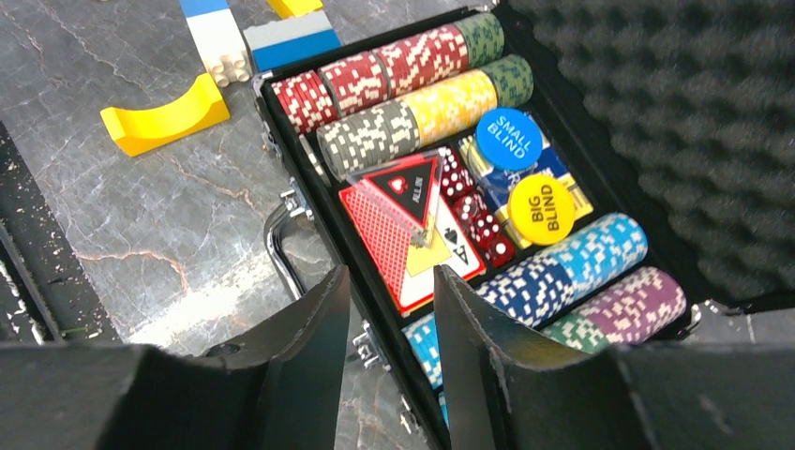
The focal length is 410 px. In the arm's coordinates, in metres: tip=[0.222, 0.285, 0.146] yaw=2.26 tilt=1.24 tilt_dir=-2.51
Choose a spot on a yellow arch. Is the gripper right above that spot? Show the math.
Yellow arch: at (142, 130)
Going straight down, the gripper lands at: (368, 311)
Gap right in the image ≈ -0.157 m
Gap up in the image ≈ 0.122 m
Image right, in the arm's axes = (cos(yaw), sin(yaw)) = (cos(2.26), sin(2.26)) = (-0.636, 0.772)
Image up, in the arm's axes = (-sin(yaw), cos(yaw)) = (-0.772, -0.636)
Move = gap right × image right + gap up × image up = -0.157 × (-0.636, 0.772) + 0.122 × (-0.772, -0.636) = (0.006, -0.199) m
Target = tip + move = (0.222, 0.285) + (0.006, -0.199) = (0.228, 0.086) m
Distance to move = √(0.006² + (-0.199)²) = 0.199 m
Lined up (within 0.02 m)? 0.199 ≥ 0.02, so no
